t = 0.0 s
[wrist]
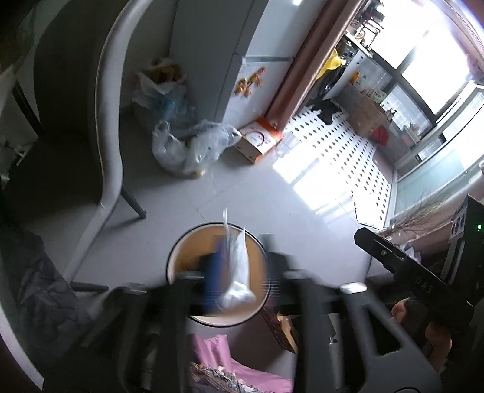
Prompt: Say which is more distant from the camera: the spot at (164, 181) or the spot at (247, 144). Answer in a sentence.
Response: Between the spot at (247, 144) and the spot at (164, 181), the one that lies farther from the camera is the spot at (247, 144).

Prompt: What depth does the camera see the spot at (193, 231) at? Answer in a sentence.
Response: As far as I can tell, the spot at (193, 231) is 0.400 metres from the camera.

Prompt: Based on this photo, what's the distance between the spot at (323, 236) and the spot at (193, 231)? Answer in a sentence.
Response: The actual distance between the spot at (323, 236) and the spot at (193, 231) is close to 0.878 metres.

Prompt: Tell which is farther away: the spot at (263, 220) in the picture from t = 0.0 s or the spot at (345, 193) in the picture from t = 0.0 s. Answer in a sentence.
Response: Of the two, the spot at (263, 220) in the picture from t = 0.0 s and the spot at (345, 193) in the picture from t = 0.0 s, the farther is the spot at (345, 193) in the picture from t = 0.0 s.

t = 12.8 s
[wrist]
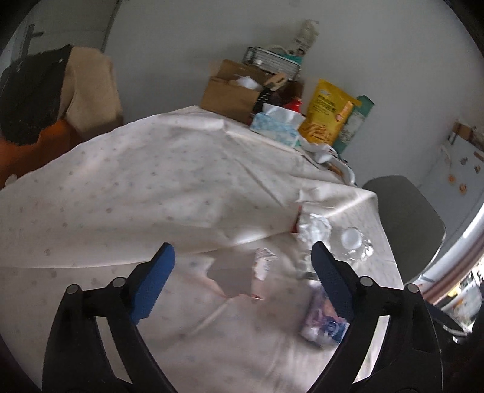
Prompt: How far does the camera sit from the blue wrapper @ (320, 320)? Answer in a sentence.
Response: The depth of the blue wrapper @ (320, 320) is 0.144 metres.

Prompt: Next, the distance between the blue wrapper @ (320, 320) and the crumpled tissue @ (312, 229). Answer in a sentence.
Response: As the crow flies, the blue wrapper @ (320, 320) to the crumpled tissue @ (312, 229) is 0.114 metres.

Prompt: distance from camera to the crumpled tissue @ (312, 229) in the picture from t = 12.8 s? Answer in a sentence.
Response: Relative to the camera, the crumpled tissue @ (312, 229) in the picture from t = 12.8 s sits at a depth of 0.224 metres.

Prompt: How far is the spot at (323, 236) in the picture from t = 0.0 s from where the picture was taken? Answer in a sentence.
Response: As far as I can tell, the spot at (323, 236) in the picture from t = 0.0 s is 1.022 metres from the camera.

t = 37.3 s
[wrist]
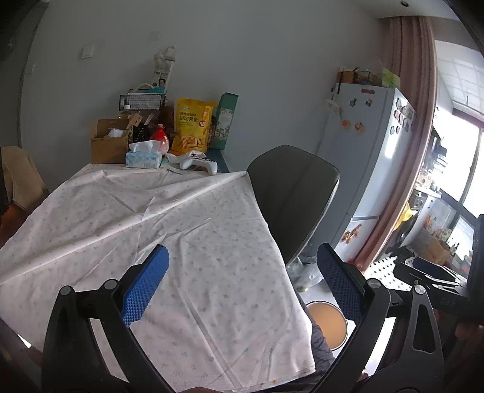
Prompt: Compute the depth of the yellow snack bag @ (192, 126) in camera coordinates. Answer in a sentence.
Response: In camera coordinates, the yellow snack bag @ (192, 126) has a depth of 0.883 metres.

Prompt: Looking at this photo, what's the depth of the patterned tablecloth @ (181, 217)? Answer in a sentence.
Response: The depth of the patterned tablecloth @ (181, 217) is 0.454 metres.

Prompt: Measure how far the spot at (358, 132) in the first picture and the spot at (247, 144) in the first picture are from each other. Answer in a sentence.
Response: The spot at (247, 144) in the first picture lies at a distance from the spot at (358, 132) in the first picture of about 1.747 metres.

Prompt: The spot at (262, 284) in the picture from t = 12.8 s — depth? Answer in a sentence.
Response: The spot at (262, 284) in the picture from t = 12.8 s sits 0.180 metres from the camera.

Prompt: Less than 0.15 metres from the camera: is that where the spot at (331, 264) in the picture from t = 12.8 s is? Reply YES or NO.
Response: YES

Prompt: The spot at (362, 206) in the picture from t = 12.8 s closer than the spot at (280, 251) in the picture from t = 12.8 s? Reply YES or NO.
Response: NO

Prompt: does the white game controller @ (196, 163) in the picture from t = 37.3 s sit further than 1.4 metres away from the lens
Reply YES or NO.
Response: NO

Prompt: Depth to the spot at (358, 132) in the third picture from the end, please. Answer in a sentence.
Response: From where the picture was taken, the spot at (358, 132) in the third picture from the end is about 1.915 metres away.

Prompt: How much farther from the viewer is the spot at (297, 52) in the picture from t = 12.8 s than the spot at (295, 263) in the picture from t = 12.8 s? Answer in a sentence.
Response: Along the optical axis, the spot at (297, 52) in the picture from t = 12.8 s lies beyond the spot at (295, 263) in the picture from t = 12.8 s by 0.457 metres.

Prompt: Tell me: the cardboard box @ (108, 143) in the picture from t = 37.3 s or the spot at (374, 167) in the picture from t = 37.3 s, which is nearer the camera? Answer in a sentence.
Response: From the camera's viewpoint, the closer of the cardboard box @ (108, 143) in the picture from t = 37.3 s and the spot at (374, 167) in the picture from t = 37.3 s is the cardboard box @ (108, 143) in the picture from t = 37.3 s.

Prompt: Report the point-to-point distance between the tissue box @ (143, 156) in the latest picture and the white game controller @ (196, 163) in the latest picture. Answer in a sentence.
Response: The actual distance between the tissue box @ (143, 156) in the latest picture and the white game controller @ (196, 163) in the latest picture is close to 0.216 metres.

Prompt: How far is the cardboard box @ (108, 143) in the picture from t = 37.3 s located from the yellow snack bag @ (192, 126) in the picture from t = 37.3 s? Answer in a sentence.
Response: As the crow flies, the cardboard box @ (108, 143) in the picture from t = 37.3 s to the yellow snack bag @ (192, 126) in the picture from t = 37.3 s is 0.431 metres.

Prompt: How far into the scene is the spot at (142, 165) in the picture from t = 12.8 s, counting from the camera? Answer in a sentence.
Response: The z-distance from the camera to the spot at (142, 165) in the picture from t = 12.8 s is 0.242 metres.

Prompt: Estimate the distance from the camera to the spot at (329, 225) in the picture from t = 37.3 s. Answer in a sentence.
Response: The camera sees the spot at (329, 225) in the picture from t = 37.3 s at a depth of 1.205 metres.

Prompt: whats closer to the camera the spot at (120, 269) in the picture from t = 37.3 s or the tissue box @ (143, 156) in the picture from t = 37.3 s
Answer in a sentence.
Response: Of the spot at (120, 269) in the picture from t = 37.3 s and the tissue box @ (143, 156) in the picture from t = 37.3 s, the shallower in depth is the spot at (120, 269) in the picture from t = 37.3 s.

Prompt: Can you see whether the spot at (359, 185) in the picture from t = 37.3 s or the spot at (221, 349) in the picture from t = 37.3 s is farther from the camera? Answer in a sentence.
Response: Checking the spot at (359, 185) in the picture from t = 37.3 s against the spot at (221, 349) in the picture from t = 37.3 s, the farther from the camera turns out to be the spot at (359, 185) in the picture from t = 37.3 s.

